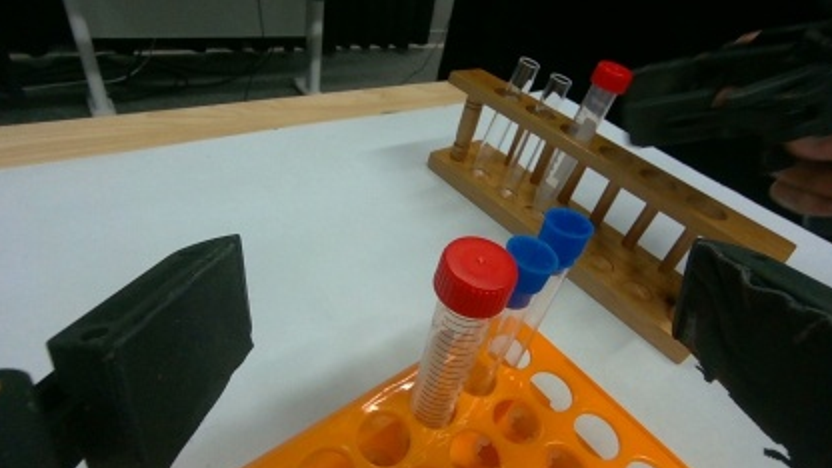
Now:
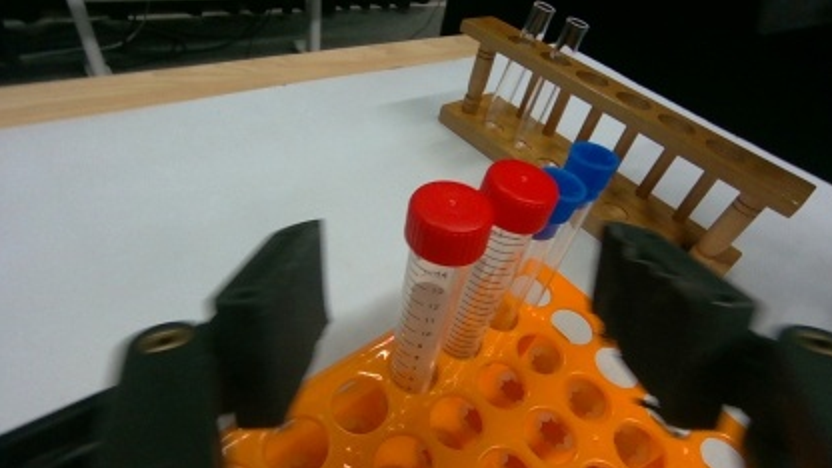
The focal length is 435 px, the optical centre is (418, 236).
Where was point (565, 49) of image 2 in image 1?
[552, 97]
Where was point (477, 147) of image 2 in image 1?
[464, 194]
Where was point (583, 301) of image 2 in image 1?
[563, 363]
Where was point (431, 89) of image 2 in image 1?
[421, 134]
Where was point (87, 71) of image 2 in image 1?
[89, 103]
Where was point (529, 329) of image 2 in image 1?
[505, 393]
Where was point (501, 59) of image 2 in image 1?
[487, 110]
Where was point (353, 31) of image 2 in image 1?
[352, 69]
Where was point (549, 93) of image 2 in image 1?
[534, 144]
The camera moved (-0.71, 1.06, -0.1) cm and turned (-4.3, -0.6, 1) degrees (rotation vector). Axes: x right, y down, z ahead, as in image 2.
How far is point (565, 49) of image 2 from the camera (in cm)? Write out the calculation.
In image 1: (552, 97)
Lens distortion: small
With the camera's turn undone = (552, 97) rotated by (4.3, 0.6, -1) degrees = (558, 57)
Disparity in y = 57 - 49 = 8 px, too small to triangulate
Estimated depth: about 29.9 cm
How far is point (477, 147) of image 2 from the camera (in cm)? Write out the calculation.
In image 1: (464, 194)
Lens distortion: small
With the camera's turn undone = (464, 194) rotated by (4.3, 0.6, -1) degrees = (468, 160)
Disparity in y = 160 - 147 = 13 px
Pixels from centre = 160 - 236 = -76 px
Depth = (focal length * move down - pixels from centre * move ahead) / disparity = (435 * 1.06 - (-76) * (-0.1)) / 13 = (461.1 - 7.6) / 13 = 453.5 / 13 = 34.9 cm
